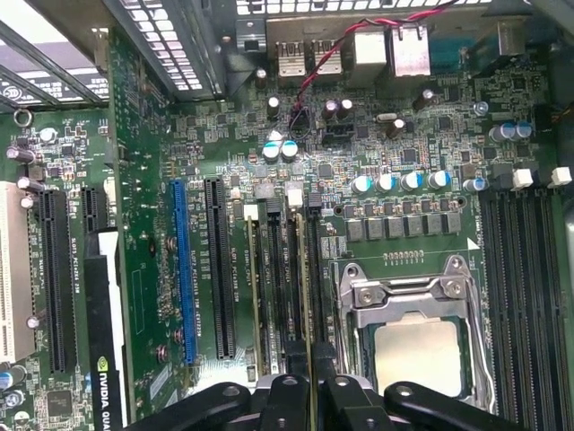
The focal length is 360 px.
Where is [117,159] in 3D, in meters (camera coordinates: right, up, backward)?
(-0.053, 0.020, -0.113)

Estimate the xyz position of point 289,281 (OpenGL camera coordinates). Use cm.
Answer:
(0.2, -3.1, -18.3)

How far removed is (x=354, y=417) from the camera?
3.49 inches

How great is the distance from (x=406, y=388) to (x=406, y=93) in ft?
0.464

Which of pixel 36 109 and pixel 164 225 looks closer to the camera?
pixel 164 225

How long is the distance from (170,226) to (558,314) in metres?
0.205

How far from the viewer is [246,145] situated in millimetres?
186

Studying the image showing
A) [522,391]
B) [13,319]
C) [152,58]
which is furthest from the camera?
[522,391]

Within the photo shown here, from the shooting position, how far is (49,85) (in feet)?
0.524

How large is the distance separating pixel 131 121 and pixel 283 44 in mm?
84

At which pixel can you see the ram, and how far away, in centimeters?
(304, 287), 16.3 centimeters

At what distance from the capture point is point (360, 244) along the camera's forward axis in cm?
18.6

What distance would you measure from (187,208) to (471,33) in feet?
0.547

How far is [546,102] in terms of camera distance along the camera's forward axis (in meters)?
0.193

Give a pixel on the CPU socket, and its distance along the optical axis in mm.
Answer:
(416, 346), 179 mm

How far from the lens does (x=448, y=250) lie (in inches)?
7.40

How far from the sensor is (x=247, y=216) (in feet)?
0.535

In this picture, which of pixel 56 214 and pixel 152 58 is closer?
pixel 152 58

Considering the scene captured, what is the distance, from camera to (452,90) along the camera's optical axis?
19.1 centimetres
